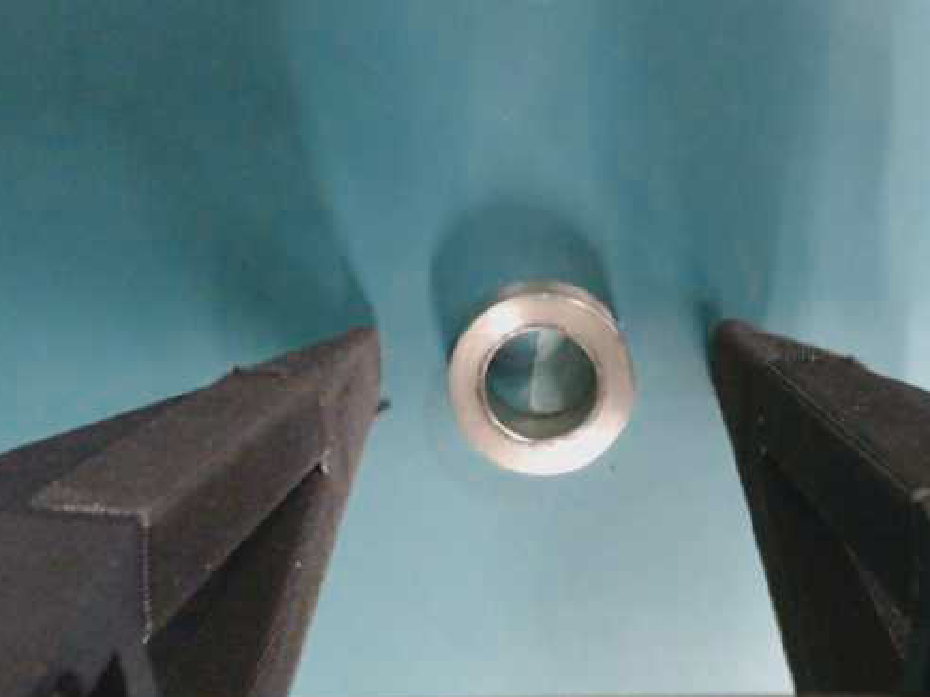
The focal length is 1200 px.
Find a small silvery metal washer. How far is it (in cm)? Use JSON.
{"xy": [540, 442], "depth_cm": 14.9}
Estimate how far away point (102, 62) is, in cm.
14.3
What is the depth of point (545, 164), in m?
0.15
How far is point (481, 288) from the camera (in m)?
0.15
